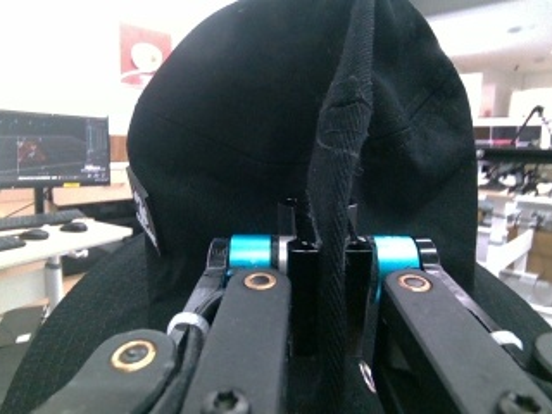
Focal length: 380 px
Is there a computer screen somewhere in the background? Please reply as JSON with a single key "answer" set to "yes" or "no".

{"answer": "yes"}

Estimate how far the crown at (x=257, y=130) lies from the surface at (x=80, y=266) in the physical scene. Answer in inches. Number only.

103.1

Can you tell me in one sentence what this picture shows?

A robot gripper with bright blue parts is up against a black fabric hat with a strap hanging down, in a bright room with desks and a computer monitor in the background.

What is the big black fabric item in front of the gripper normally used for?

Wearing on the head

